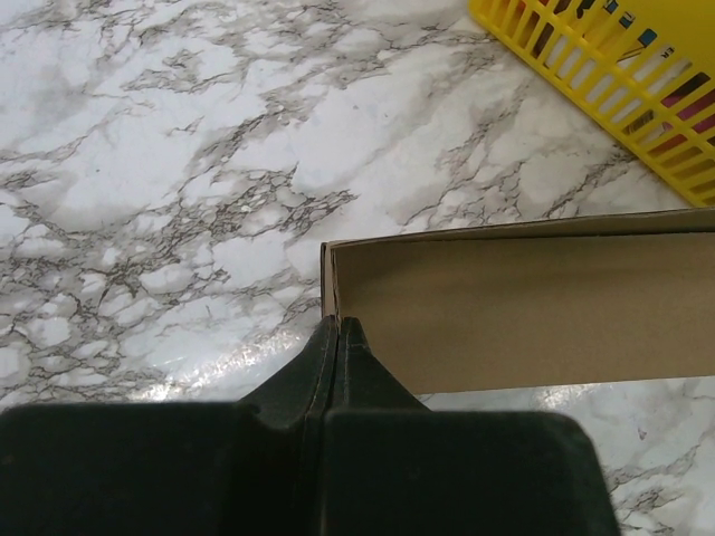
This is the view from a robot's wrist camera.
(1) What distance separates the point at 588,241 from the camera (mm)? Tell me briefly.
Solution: About 185 millimeters from the camera.
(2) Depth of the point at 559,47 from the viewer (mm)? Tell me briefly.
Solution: Somewhere near 353 millimeters.
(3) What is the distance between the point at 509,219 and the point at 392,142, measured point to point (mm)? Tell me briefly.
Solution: It comes to 121 millimeters.
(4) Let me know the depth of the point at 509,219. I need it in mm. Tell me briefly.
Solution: That's 373 millimeters.
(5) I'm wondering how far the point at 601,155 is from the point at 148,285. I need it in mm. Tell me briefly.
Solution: About 404 millimeters.
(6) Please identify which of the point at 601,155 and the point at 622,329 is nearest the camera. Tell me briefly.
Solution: It's the point at 622,329.
